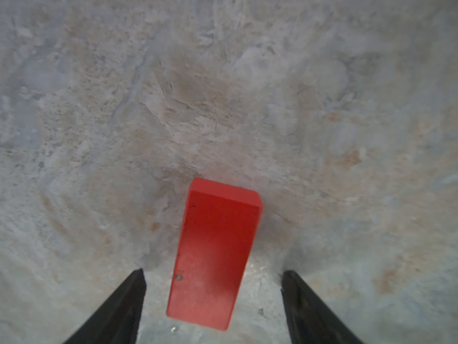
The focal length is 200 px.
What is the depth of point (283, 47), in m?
0.076
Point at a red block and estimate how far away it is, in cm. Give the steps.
Location: (224, 208)
Edges: (178, 246), (246, 262)
Size in the image = sqrt((246 - 178)^2 + (262 - 246)^2) = 70 px
True size ≈ 2.9 cm
Distance from the camera = focal length * true size / size in the image = 200 * 2.9 / 70 = 8.3 cm
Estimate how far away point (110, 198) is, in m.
0.098
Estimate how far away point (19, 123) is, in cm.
9.2
